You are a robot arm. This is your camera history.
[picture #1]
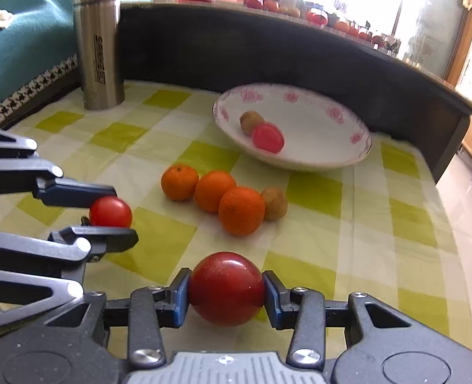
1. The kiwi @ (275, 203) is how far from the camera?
About 20.9 centimetres.
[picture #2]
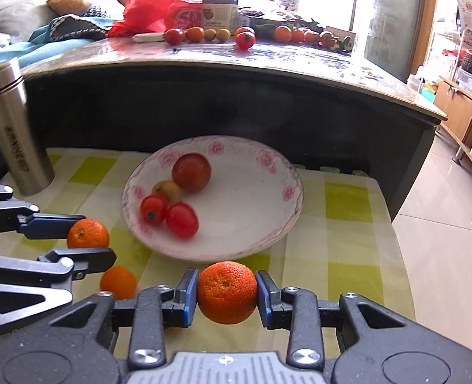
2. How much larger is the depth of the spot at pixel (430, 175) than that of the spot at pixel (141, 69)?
72.6 centimetres, approximately.
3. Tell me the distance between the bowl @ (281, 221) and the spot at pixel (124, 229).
Approximately 16.3 centimetres.
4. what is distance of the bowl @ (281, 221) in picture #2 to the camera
It's about 24.9 centimetres away.
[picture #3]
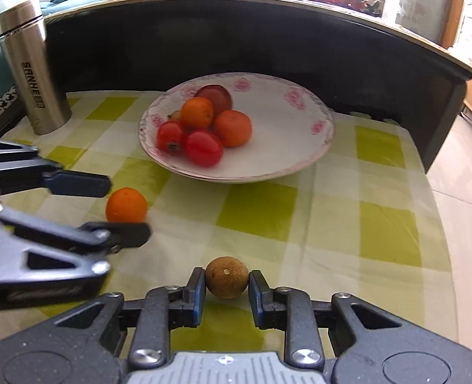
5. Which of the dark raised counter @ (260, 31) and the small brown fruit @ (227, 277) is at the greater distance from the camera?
Probably the dark raised counter.
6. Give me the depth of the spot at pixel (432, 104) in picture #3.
Estimated at 26.2 centimetres.
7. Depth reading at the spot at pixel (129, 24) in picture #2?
About 53.5 centimetres.
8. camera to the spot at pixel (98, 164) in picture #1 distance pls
25.1 centimetres.
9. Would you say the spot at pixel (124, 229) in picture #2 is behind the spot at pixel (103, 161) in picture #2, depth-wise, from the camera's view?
Nope
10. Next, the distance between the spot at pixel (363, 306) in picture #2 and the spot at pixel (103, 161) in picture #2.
I get 37.6 centimetres.
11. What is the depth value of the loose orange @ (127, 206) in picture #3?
Maybe 18.2 centimetres.
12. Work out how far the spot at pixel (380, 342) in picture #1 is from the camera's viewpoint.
5.5 centimetres.
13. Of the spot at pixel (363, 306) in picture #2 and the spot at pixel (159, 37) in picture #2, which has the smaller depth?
The closer one is the spot at pixel (363, 306) in picture #2.
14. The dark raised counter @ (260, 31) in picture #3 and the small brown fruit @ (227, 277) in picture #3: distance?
Just about 26.1 centimetres.
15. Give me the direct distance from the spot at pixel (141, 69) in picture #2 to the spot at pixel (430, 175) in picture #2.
Roughly 123.5 centimetres.
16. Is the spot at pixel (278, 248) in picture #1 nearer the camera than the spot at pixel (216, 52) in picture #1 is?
Yep
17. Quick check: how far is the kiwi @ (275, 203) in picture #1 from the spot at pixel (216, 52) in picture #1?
It's about 26.5 centimetres.
